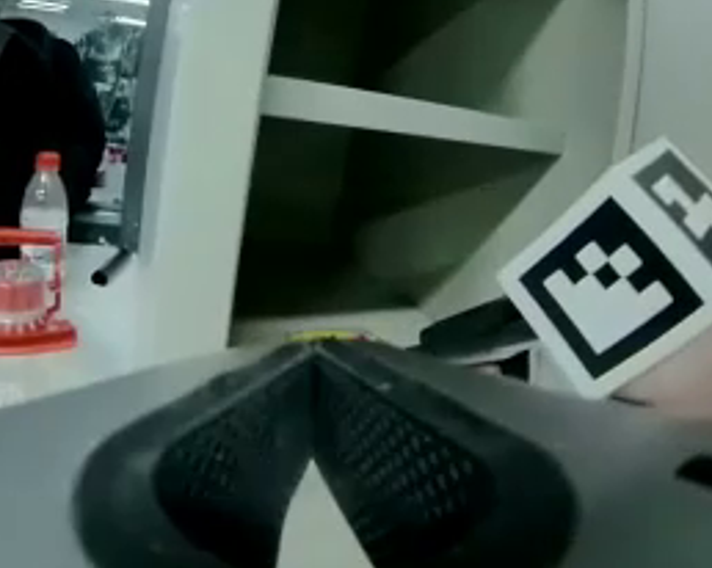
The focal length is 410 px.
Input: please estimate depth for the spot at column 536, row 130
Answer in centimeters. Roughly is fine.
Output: 28 centimeters.
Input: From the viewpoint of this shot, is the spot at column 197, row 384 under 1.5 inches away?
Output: Nope.
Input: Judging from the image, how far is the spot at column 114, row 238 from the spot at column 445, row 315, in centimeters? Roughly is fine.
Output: 67 centimeters.
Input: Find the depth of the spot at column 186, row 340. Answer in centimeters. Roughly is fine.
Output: 16 centimeters.
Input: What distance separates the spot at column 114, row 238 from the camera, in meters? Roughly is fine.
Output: 0.77 meters.
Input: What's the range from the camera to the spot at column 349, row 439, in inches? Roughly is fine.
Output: 4 inches.
